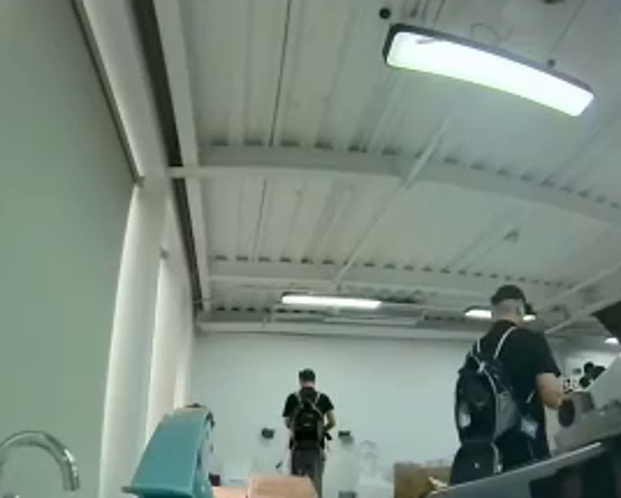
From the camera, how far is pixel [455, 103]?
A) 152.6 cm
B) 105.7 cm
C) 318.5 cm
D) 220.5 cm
D
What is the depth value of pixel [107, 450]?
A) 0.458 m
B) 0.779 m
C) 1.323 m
C
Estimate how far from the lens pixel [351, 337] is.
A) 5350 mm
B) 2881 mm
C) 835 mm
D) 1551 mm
A
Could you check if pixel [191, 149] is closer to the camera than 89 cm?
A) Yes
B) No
B
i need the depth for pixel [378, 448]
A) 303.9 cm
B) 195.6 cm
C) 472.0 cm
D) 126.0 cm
C
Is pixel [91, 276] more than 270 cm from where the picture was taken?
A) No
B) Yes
A
